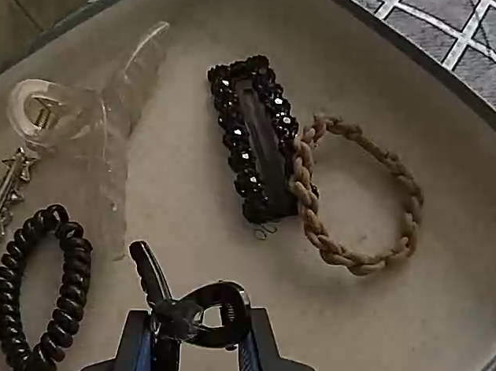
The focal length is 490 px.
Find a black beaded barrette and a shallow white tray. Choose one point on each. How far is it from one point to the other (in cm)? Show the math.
Black beaded barrette: at (256, 120), depth ≈ 18.8 cm
Shallow white tray: at (396, 343), depth ≈ 14.6 cm
Gap in the image plane ≈ 9.0 cm
Depth gap = 18.8 - 14.6 = 4.2 cm
Total distance = √(gap in the image plane² + depth gap²) = √(9.0² + 4.2²) = 9.9 cm
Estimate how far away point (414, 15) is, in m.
0.214
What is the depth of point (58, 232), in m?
0.180
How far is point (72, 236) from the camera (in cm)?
17.6
